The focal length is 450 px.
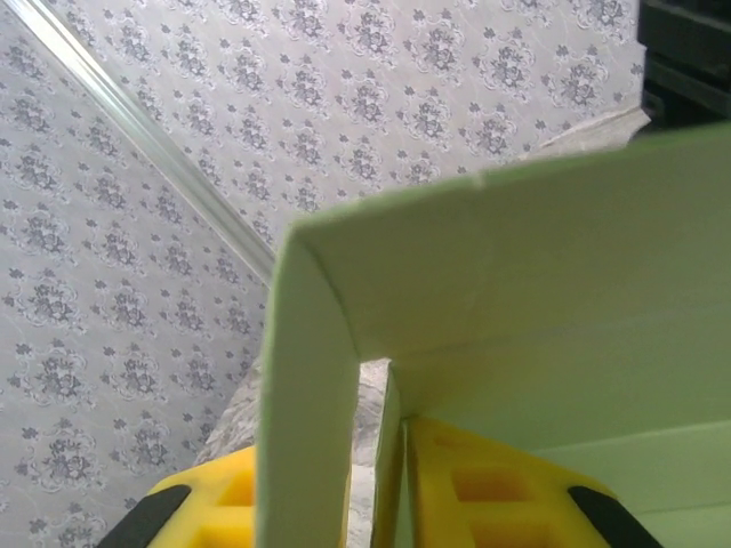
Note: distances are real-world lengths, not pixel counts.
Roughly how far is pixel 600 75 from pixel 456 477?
58.4 centimetres

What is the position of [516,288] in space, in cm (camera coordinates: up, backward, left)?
(-0.2, -7.0, -2.3)

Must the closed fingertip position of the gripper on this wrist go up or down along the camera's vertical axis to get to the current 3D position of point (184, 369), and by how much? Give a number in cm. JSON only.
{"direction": "down", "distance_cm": 9.4}

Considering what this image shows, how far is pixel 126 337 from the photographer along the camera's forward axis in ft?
1.840

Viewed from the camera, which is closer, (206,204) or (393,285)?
(393,285)

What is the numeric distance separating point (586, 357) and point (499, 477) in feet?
0.120

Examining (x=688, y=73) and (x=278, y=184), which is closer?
(x=688, y=73)

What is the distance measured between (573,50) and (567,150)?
0.122 meters

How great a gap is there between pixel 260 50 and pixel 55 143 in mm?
300

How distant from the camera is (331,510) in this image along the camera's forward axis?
6.6 centimetres

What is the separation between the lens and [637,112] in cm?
46.2

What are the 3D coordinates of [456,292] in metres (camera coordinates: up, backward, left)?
(-0.003, -0.069, -0.013)

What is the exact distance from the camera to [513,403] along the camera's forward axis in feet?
0.349

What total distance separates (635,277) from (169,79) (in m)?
0.737

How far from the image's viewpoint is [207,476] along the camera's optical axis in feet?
0.218

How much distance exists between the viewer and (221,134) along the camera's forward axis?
689mm

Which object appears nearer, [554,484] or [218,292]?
[554,484]

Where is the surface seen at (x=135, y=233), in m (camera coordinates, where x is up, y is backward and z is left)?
(0.058, -0.630, 0.334)

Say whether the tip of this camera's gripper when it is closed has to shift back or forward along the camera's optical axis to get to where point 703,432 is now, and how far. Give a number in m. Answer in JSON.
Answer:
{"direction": "forward", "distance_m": 0.035}

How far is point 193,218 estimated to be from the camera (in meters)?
0.726

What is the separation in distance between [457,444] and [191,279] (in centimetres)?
66.4

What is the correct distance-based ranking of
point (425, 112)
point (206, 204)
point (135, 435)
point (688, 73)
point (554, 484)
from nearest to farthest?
point (554, 484) < point (688, 73) < point (135, 435) < point (425, 112) < point (206, 204)

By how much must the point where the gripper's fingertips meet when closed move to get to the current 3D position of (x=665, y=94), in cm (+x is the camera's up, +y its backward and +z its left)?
(7.4, -0.3, -6.2)

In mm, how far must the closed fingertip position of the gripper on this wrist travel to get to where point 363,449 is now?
259

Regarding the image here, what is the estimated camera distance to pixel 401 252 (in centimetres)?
5.9

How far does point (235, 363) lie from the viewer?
2.217 ft

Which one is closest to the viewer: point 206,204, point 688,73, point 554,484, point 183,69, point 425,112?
point 554,484
